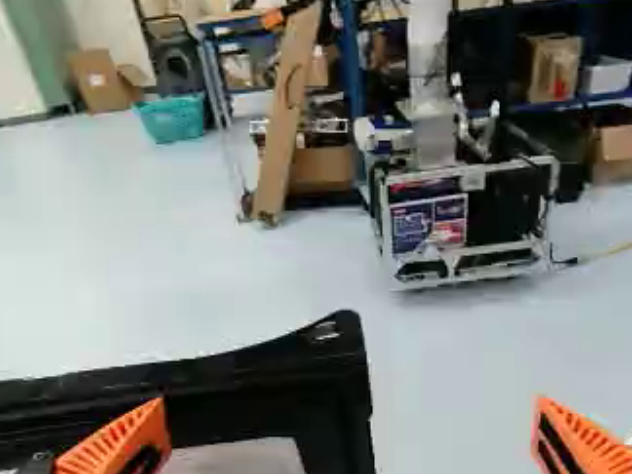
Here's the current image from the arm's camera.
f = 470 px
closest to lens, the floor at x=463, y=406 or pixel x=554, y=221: the floor at x=463, y=406
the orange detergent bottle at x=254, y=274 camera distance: no orange detergent bottle visible
